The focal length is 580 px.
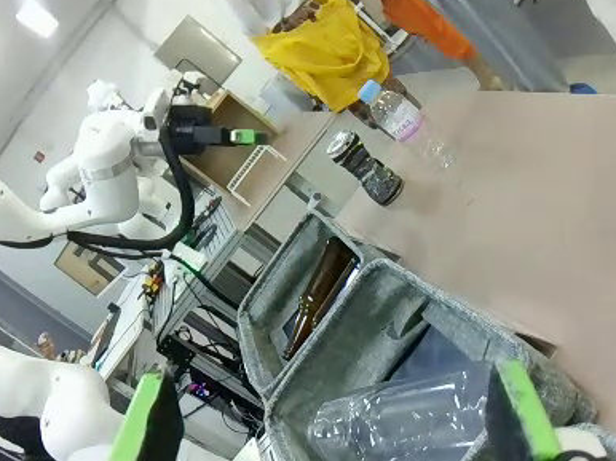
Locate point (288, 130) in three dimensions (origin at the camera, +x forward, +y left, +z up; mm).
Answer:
(2549, 89, 447)

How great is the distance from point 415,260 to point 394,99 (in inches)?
9.21

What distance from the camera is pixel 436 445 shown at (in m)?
0.487

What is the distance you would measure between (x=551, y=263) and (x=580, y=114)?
21.6cm

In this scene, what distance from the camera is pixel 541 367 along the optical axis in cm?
35.7

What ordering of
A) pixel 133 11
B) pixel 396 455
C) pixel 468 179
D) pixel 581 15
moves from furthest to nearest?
pixel 133 11 → pixel 581 15 → pixel 468 179 → pixel 396 455

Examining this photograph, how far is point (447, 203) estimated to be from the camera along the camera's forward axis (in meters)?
0.771

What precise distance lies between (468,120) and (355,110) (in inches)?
60.31

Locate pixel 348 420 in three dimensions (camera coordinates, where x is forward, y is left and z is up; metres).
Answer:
(0.550, -0.040, -0.187)

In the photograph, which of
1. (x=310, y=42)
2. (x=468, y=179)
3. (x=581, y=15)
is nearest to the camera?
(x=468, y=179)

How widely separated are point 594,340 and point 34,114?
231.37 inches

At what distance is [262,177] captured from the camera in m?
2.358

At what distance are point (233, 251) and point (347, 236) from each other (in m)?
1.527

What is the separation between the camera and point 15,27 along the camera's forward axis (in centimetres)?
358.8

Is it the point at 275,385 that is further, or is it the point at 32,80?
the point at 32,80

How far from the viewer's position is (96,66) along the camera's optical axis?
211.57 inches

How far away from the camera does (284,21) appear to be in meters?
2.295

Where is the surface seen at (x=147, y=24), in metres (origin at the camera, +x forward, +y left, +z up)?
(5.371, 1.600, 2.045)

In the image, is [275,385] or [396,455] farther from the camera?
[275,385]

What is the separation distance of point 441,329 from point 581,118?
0.981 ft

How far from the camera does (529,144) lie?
68.3 cm

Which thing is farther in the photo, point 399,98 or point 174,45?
point 174,45

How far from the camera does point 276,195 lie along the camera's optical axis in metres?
2.185
